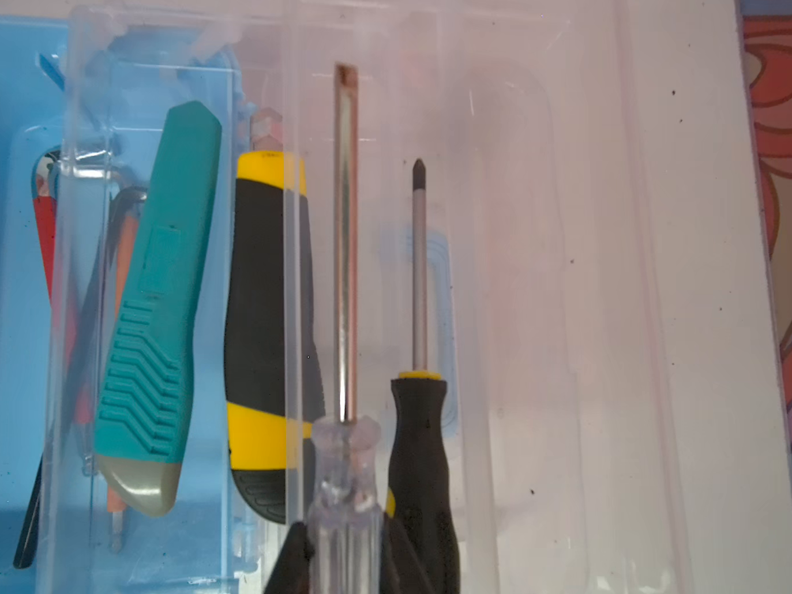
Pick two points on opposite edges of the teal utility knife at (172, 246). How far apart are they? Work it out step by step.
Real span: about 14.5 cm
Endpoints: (136, 461), (198, 101)
Span in the image = sqrt((198 - 136)^2 + (461 - 101)^2) = 365 px
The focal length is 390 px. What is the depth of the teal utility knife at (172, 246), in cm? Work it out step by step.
Distance = focal length * real span / span in the image = 390 * 14.5 / 365 = 15.5 cm
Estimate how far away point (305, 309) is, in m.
0.16
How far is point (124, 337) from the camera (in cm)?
15.0
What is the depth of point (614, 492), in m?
0.25
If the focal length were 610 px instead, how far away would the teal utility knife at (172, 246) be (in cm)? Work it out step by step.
Distance = focal length * real span / span in the image = 610 * 14.5 / 365 = 24.2 cm
